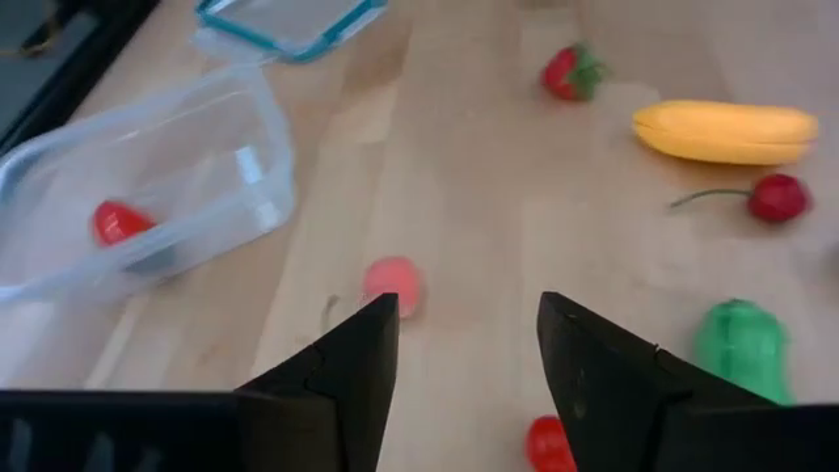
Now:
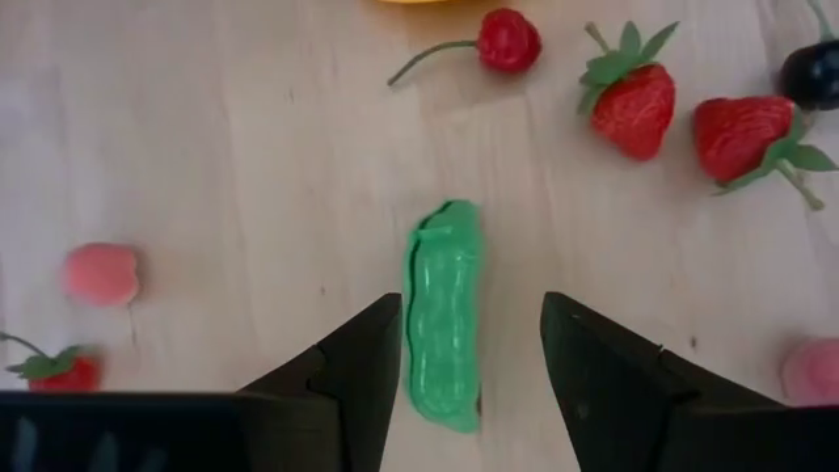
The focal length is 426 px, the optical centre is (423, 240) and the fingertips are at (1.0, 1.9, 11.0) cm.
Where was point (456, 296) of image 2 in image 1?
[776, 367]
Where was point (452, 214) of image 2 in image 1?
[749, 304]
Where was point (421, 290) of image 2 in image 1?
[740, 355]
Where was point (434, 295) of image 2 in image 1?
[753, 361]
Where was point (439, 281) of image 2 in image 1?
[756, 351]
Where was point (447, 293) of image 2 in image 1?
[765, 360]
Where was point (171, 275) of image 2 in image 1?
[447, 305]
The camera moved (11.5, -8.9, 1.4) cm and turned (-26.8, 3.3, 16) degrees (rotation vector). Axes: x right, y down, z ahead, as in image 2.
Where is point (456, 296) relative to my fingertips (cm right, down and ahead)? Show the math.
Same point in image 1: (776, 367)
Lens distortion: small
With the camera's turn undone = (776, 367) rotated by (26.8, -3.3, -16) degrees = (738, 67)
Parallax in x = 738 - 456 = 282 px
Pixels from centre = 738 - 423 = 315 px
Depth = (focal length * move right - pixels from centre * move ahead) / parallax = (426 * 11.5 - 315 * 1.4) / 282 = (4899 - 441) / 282 = 4458 / 282 = 15.8 cm
Right of the camera = (x - centre x) * depth / focal length = (456 - 423) * 15.8 / 426 = 1.2 cm
Down from the camera = (y - centre y) * depth / focal length = (296 - 240) * 15.8 / 426 = 2.1 cm
Offset = (right, down, depth) - fingertips = (1.2, 2.1, 15.8) - (1.0, 1.9, 11.0) = (0.2, 0.2, 4.8) cm
Is that point where the fingertips would close? no
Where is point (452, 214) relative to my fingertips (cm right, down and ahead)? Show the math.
Same point in image 1: (749, 304)
Lens distortion: small
With the camera's turn undone = (749, 304) rotated by (26.8, -3.3, -16) degrees = (716, 7)
Parallax in x = 716 - 452 = 264 px
Pixels from centre = 716 - 423 = 293 px
Depth = (focal length * move right - pixels from centre * move ahead) / parallax = (426 * 11.5 - 293 * 1.4) / 264 = (4899 - 410.2) / 264 = 4488.8 / 264 = 17.0 cm
Right of the camera = (x - centre x) * depth / focal length = (452 - 423) * 17.0 / 426 = 1.2 cm
Down from the camera = (y - centre y) * depth / focal length = (214 - 240) * 17.0 / 426 = -1.0 cm
Offset = (right, down, depth) - fingertips = (1.2, -1.0, 17.0) - (1.0, 1.9, 11.0) = (0.2, -2.9, 6.0) cm
Is that point where the fingertips would close? no
